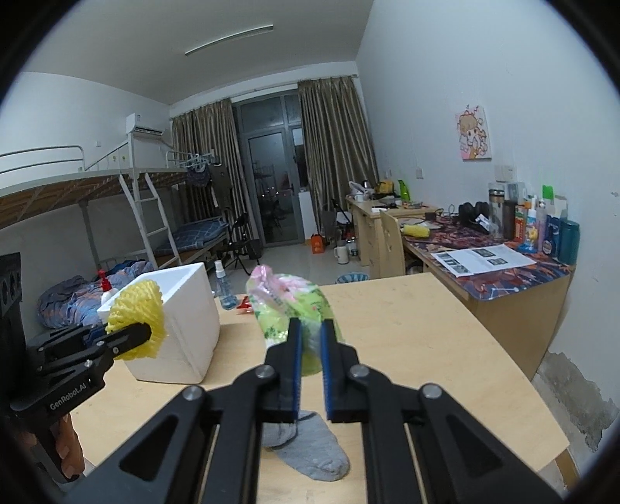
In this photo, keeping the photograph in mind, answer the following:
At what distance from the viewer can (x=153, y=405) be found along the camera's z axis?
28.0 cm

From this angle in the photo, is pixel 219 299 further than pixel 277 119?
No

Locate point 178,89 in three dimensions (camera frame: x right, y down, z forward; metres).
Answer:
(-2.217, -2.907, 2.694)

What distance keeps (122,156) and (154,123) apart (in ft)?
3.515

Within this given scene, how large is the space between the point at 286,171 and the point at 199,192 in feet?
5.056

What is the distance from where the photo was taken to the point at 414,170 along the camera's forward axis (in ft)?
6.417

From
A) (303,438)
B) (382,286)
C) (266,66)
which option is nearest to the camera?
(303,438)

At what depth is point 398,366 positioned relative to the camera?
32.8 centimetres

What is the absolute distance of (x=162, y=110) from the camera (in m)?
2.976

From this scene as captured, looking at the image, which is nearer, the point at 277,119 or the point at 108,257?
the point at 108,257

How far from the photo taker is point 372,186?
3443 mm

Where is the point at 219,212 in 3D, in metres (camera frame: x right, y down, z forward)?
(-1.510, -0.844, 3.655)

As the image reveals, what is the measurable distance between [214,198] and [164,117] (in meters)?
2.037

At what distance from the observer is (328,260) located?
3.083m

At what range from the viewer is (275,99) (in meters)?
3.267

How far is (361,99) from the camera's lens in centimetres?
309.1

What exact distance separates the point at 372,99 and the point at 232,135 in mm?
2258

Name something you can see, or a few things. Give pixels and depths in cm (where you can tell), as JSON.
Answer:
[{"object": "foam net", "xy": [136, 316]}, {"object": "small clear spray bottle", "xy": [224, 286]}, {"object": "grey sock", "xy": [310, 449], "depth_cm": 20.7}]
